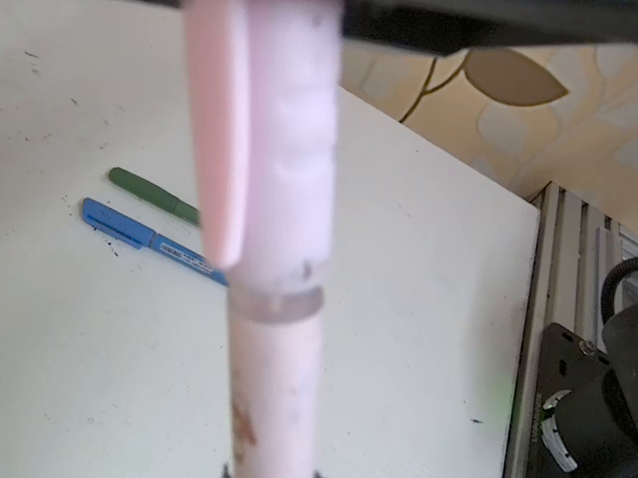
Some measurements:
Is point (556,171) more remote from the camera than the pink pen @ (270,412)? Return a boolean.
True

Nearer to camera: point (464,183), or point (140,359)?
Between point (464,183) and point (140,359), the lens is nearest to point (140,359).

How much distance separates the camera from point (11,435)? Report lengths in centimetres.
Point (11,435) appears at a camera distance of 28.1 centimeters.

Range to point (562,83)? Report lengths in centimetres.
The camera sees point (562,83) at a depth of 58.5 centimeters.

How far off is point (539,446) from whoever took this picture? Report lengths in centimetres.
From where the picture was taken, point (539,446) is about 40.7 centimeters away.

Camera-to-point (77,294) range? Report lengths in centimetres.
From where the picture was taken, point (77,294) is about 34.1 centimeters away.

